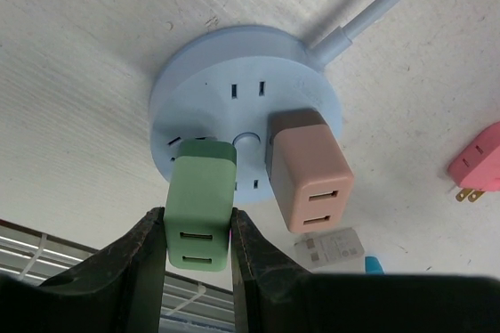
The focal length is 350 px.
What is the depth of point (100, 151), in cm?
21.6
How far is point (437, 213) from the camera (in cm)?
30.8
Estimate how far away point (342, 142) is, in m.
0.231
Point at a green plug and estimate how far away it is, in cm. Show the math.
Location: (202, 185)
Edges: (192, 269), (205, 141)
Apparent span = √((205 − 192)² + (269 − 141)²) = 129 px
True span ≈ 5.6 cm
Distance = focal length × true span / apparent span = 350 × 5.6 / 129 = 15.2 cm
